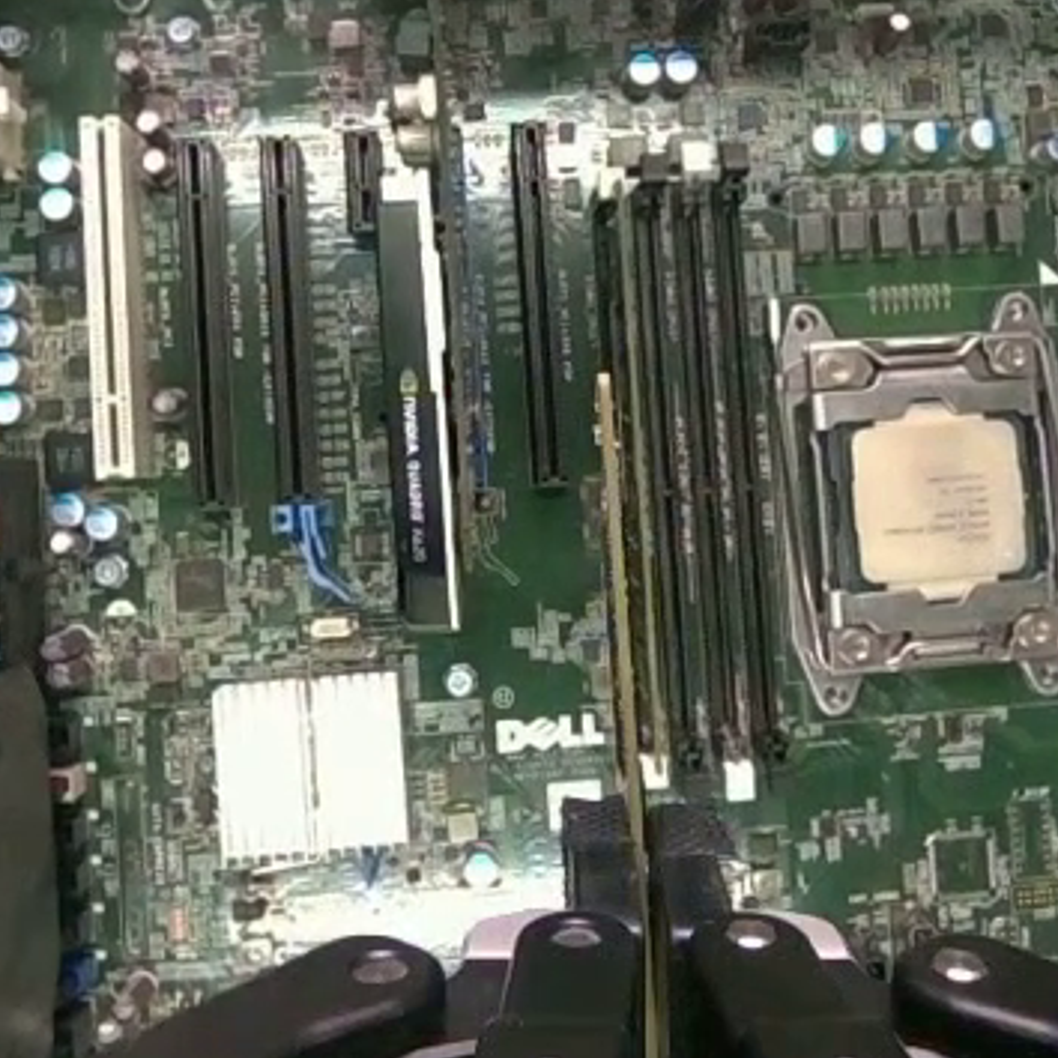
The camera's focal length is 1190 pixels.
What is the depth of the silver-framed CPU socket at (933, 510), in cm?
29.8
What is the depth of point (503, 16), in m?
0.30
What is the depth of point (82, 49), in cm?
29.3
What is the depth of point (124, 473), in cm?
27.4
